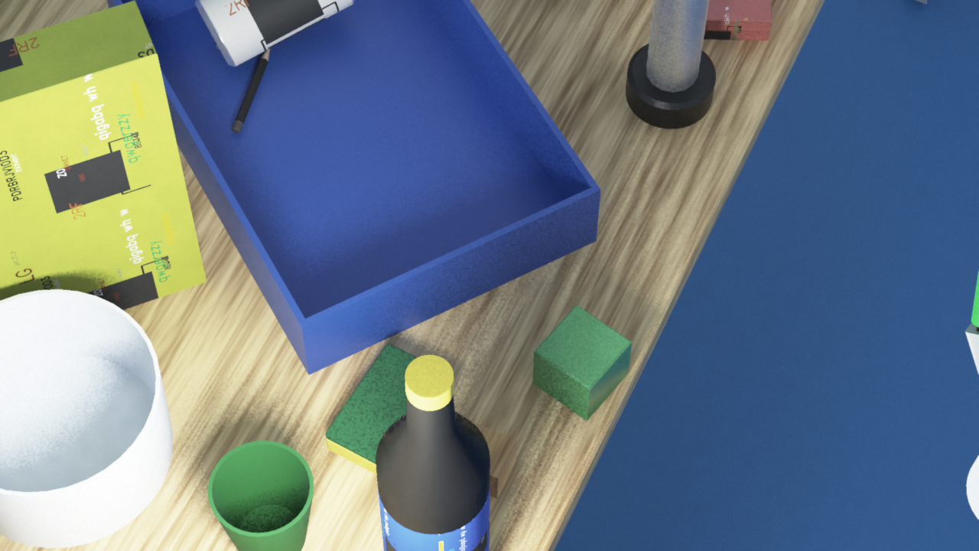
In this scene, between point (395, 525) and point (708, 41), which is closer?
point (395, 525)

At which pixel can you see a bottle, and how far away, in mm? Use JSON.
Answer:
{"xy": [433, 469], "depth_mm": 1318}

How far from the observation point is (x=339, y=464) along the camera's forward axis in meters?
1.56

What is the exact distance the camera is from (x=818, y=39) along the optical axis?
2814 mm

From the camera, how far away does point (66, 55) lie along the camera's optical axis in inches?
54.76

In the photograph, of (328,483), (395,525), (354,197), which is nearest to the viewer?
(395,525)

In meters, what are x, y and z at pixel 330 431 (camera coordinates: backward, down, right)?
(-1.550, 0.118, -0.120)

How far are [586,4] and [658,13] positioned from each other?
0.567ft

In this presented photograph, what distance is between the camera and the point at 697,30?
164.3 centimetres

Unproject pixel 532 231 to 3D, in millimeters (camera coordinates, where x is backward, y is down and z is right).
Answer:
(-1603, -34, 34)

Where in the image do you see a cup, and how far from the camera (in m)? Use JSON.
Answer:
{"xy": [262, 497], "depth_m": 1.531}

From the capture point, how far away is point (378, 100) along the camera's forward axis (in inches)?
68.42

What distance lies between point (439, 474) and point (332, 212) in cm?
41.2

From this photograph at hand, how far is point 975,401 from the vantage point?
8.276ft

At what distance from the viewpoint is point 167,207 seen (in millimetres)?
1541

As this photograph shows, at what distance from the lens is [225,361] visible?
1.61 m

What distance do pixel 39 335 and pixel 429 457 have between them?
1.348 ft

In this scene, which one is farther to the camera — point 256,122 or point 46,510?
point 256,122

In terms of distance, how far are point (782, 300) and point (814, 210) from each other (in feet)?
0.48
